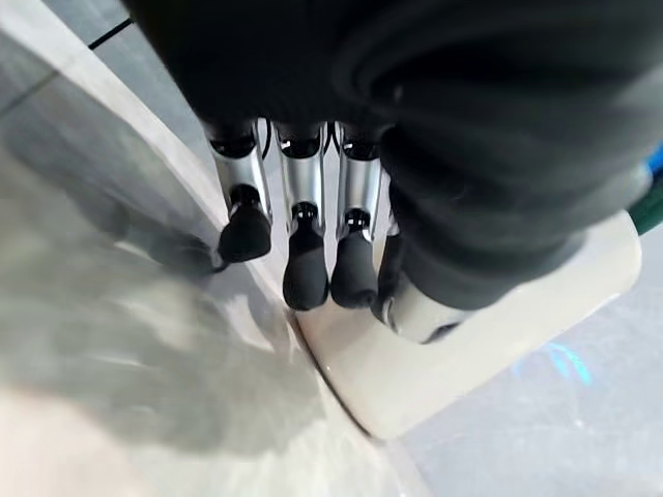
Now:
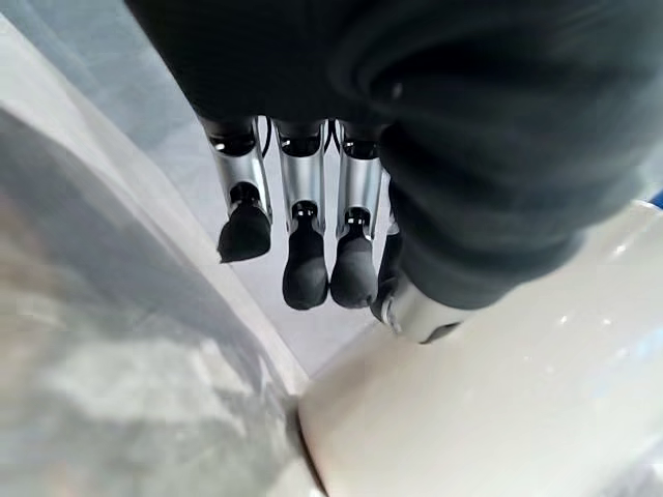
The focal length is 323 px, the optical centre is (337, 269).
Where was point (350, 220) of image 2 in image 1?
on the gripper
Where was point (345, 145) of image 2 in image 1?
on the gripper
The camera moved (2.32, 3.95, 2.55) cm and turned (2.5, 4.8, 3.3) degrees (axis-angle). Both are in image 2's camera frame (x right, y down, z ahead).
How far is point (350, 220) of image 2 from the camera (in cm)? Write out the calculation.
In image 1: it moves with the camera, so can't triangulate
Depth by eye ≈ 14.5 cm
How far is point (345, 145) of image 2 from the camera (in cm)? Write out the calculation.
In image 1: it moves with the camera, so can't triangulate
Depth by eye ≈ 12.8 cm
